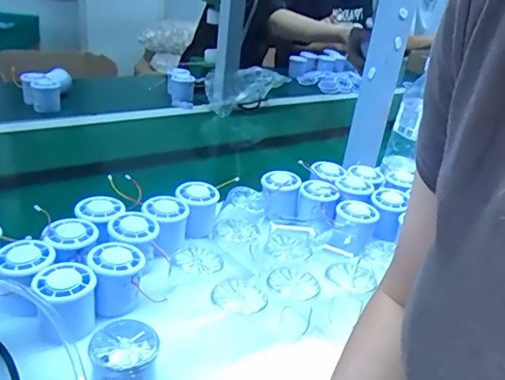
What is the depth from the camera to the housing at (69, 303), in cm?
47.6
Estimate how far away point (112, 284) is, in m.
0.49
